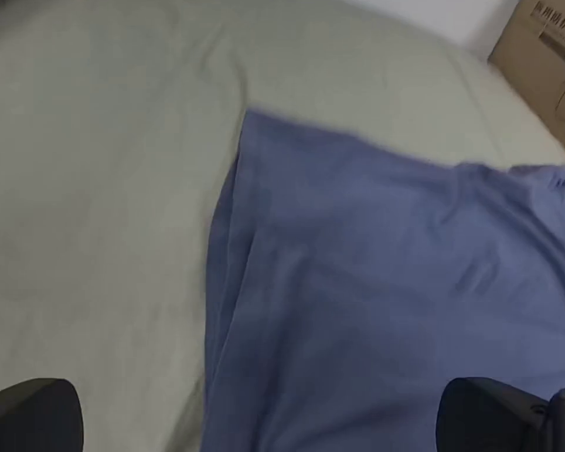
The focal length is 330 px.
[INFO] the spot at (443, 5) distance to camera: 87.8 centimetres
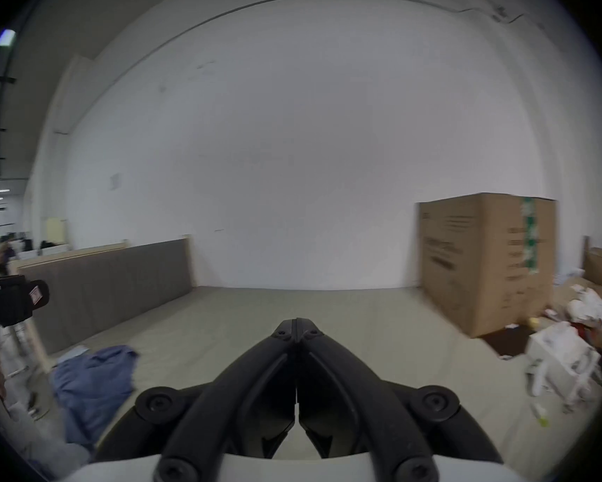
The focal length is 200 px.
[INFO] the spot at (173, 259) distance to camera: 111.0 centimetres
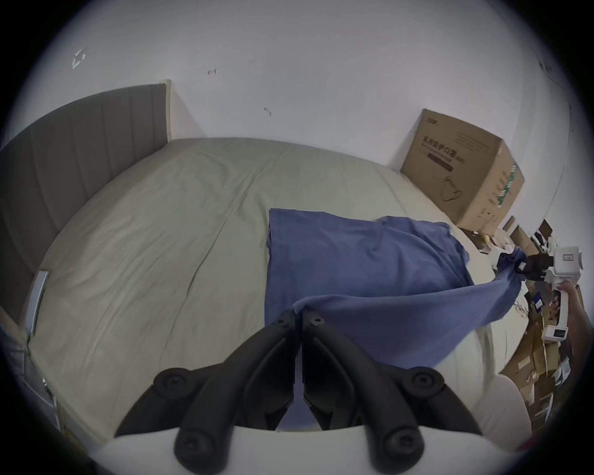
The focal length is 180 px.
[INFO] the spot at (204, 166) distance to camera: 50.9 centimetres
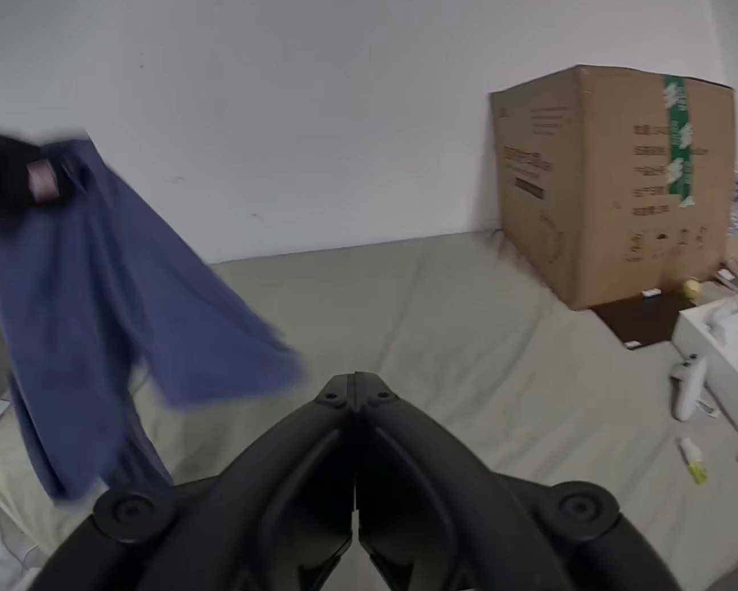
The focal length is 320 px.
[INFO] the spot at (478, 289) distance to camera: 77.2 centimetres
